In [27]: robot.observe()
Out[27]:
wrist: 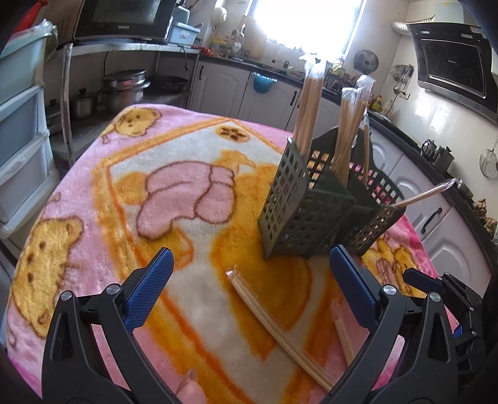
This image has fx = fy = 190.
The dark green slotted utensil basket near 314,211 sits 18 cm from the camera.
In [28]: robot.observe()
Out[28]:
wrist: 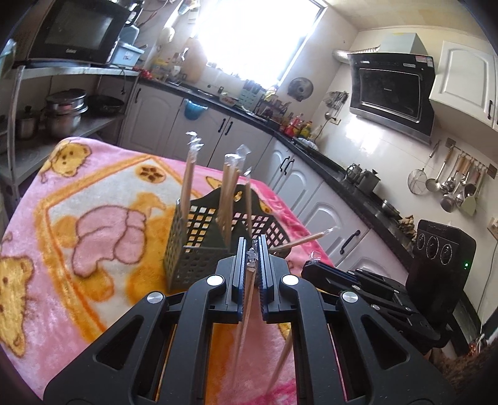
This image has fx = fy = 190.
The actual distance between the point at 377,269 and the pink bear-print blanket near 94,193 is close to 86 cm.
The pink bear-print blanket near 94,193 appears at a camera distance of 30 cm.
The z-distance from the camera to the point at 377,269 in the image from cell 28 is 54 cm.
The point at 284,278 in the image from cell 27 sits 20 cm from the camera.
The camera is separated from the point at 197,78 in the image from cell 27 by 126 cm.
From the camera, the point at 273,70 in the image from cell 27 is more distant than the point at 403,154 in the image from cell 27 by 71 cm.
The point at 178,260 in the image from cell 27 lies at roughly 18 cm from the camera.
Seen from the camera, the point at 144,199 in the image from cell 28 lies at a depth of 38 cm.
